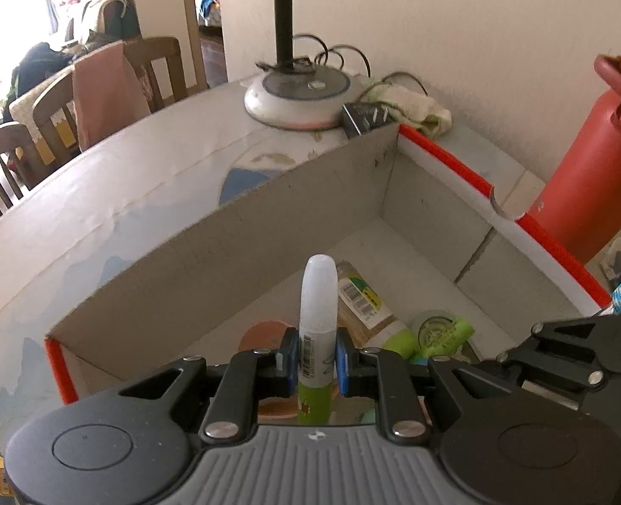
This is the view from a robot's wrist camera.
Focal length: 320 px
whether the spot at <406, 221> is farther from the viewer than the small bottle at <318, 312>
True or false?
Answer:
true
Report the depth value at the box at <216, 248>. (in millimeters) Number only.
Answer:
178
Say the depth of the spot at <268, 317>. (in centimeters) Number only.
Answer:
23.8
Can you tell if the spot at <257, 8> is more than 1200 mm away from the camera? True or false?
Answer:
false
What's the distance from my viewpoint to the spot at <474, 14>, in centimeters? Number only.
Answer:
32.2
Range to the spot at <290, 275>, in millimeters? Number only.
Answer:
257
